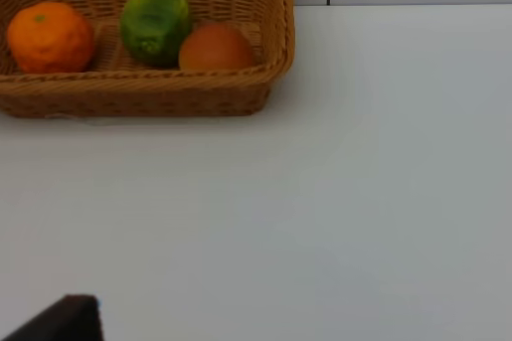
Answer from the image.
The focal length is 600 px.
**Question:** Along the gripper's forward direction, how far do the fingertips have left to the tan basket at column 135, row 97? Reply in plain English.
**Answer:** The axial distance from the jaws to the tan basket is 40.5 centimetres.

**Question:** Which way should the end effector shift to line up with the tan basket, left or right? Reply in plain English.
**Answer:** The side of the gripper that the tan basket is on is the left.

